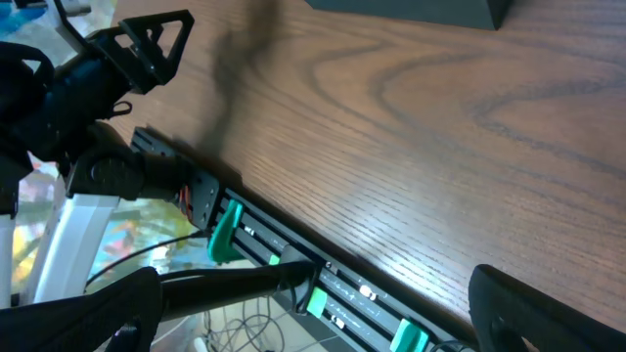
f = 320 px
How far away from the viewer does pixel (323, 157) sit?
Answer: 13 inches.
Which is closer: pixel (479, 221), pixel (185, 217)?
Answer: Pixel (479, 221) is in front.
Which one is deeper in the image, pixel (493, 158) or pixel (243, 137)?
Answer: Looks like pixel (243, 137).
